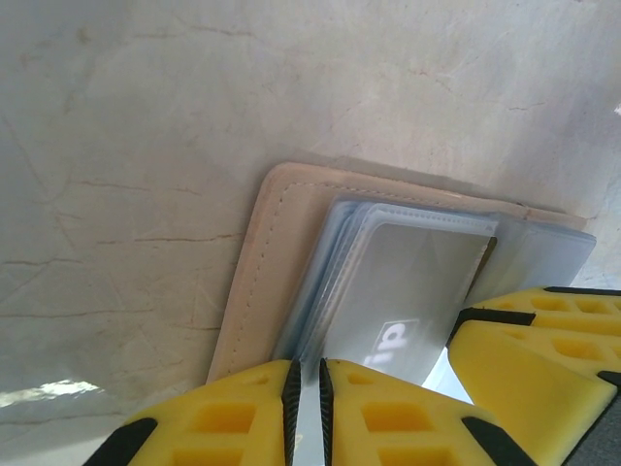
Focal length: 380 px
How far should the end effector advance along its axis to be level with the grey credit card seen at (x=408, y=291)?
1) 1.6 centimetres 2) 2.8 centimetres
1
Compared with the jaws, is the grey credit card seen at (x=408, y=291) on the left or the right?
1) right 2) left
1
